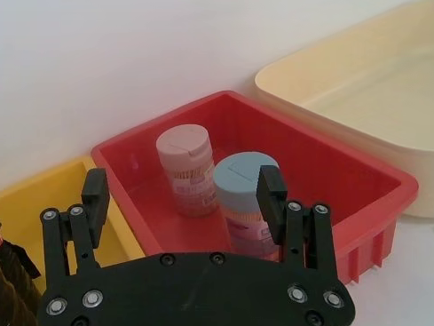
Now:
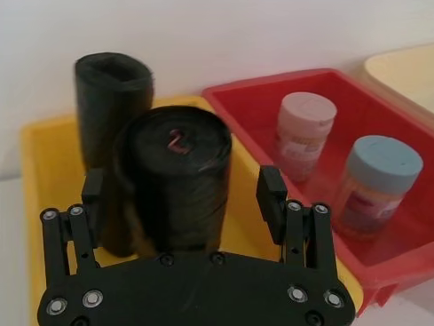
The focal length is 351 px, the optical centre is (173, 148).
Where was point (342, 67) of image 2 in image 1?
[235, 87]
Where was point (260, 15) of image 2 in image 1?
[118, 66]
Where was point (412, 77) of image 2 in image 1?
[319, 75]
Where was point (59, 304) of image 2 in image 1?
on the gripper
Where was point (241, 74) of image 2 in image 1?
[124, 123]
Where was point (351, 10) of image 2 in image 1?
[218, 33]
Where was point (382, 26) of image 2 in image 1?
[262, 37]
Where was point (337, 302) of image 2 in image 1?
on the gripper
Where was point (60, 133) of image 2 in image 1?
out of view
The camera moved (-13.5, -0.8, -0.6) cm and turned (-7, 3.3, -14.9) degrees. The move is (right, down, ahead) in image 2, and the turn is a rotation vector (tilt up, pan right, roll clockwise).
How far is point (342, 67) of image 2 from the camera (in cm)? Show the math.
Match in image 1: (235, 87)
Lens distortion: small
Without the rotation = (235, 87) rotated by (7, -3.3, 14.9) degrees = (235, 59)
Parallax in x = 235 - 342 = -107 px
Pixels from centre = 235 - 173 = 62 px
Depth = (focal length × move right - pixels from centre × move ahead) / parallax = (351 × (-13.5) - 62 × (-0.6)) / (-107) = (-4738.5 - (-37.2)) / (-107) = -4701.3 / (-107) = 43.9 cm
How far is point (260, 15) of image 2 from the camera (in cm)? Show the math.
Match in image 1: (118, 66)
Lens distortion: small
Without the rotation = (118, 66) rotated by (7, -3.3, 14.9) degrees = (125, 4)
Parallax in x = 125 - 260 = -135 px
Pixels from centre = 125 - 173 = -48 px
Depth = (focal length × move right - pixels from centre × move ahead) / parallax = (351 × (-13.5) - (-48) × (-0.6)) / (-135) = (-4738.5 - 28.8) / (-135) = -4767.3 / (-135) = 35.3 cm
